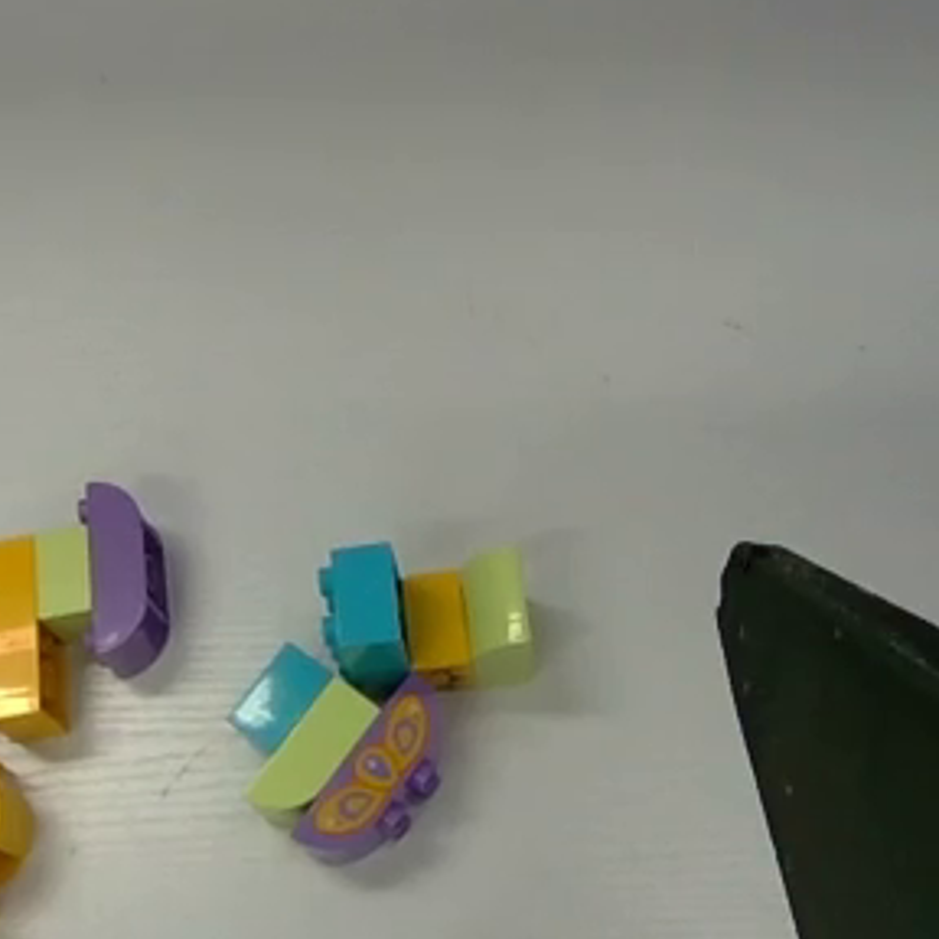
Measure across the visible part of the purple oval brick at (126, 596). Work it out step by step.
True span ~ 6.4 cm
Edge pixels: (119, 491), (132, 677)
Span in the image = sqrt((132 - 119)**2 + (677 - 491)**2) = 186 px
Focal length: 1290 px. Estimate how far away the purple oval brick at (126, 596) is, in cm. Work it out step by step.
Distance = focal length * true span / span in the image = 1290 * 6.4 / 186 = 44.4 cm
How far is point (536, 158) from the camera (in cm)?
53.0
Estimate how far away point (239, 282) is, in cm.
52.1
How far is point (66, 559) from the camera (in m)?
0.441
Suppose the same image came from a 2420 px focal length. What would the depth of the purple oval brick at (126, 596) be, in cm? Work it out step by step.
Distance = focal length * true span / span in the image = 2420 * 6.4 / 186 = 83.3 cm
